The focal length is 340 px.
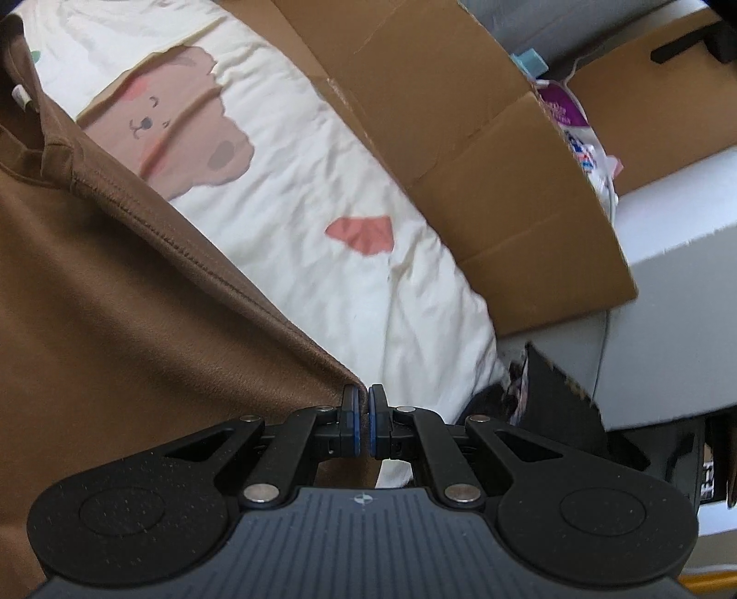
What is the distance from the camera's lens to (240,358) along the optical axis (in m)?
0.137

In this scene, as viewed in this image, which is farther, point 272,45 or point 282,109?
point 272,45

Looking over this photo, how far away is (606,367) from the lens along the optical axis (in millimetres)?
347

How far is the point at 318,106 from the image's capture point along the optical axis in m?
0.363

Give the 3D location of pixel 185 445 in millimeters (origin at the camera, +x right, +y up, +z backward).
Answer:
(-42, -31, -68)

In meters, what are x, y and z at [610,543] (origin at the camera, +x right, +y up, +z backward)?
(0.039, -0.037, -0.034)

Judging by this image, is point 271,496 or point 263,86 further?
point 263,86

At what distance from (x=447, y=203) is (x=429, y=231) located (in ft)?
0.139

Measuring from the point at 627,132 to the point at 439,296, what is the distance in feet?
1.663

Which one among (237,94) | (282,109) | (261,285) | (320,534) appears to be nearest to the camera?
(320,534)

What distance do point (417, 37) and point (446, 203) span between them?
0.733 feet

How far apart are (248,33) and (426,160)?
0.992ft

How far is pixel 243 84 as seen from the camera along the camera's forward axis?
306 millimetres

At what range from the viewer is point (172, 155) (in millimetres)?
245

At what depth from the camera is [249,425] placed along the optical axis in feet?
0.266

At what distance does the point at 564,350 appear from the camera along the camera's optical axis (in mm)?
374

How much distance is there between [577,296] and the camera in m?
0.315

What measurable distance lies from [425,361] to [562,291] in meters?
0.171

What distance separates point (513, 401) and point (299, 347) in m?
0.209

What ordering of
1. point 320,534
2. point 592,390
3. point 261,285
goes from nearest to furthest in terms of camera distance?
point 320,534 → point 261,285 → point 592,390

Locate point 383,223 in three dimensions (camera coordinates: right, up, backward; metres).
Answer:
(0.022, 0.096, -0.362)

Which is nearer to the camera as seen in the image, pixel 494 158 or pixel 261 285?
pixel 261 285

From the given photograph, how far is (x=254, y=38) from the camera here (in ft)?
1.066
